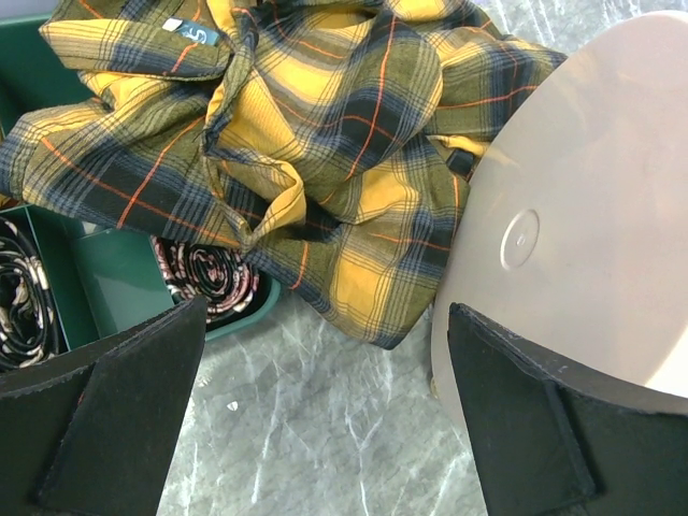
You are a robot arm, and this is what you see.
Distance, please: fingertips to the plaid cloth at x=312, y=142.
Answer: 13.1 cm
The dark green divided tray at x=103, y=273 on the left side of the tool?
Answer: Yes
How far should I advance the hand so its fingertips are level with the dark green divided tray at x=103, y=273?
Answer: 10.4 cm
